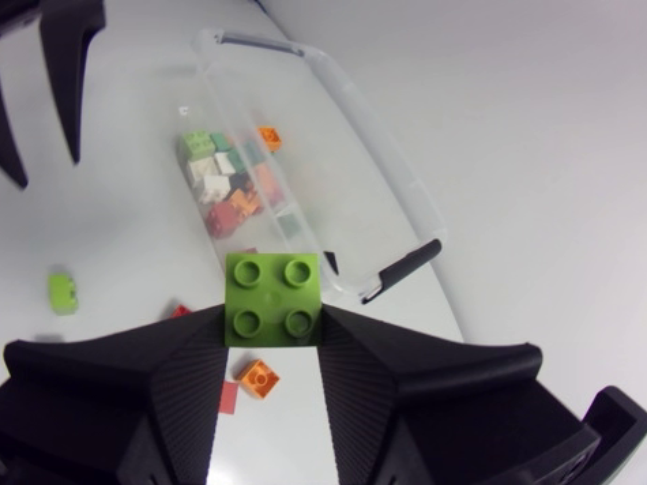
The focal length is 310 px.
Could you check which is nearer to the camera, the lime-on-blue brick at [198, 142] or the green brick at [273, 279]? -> The green brick
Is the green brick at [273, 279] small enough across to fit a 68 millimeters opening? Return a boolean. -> True
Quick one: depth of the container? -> Around 393 millimeters
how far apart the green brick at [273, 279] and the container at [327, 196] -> Around 308 millimeters
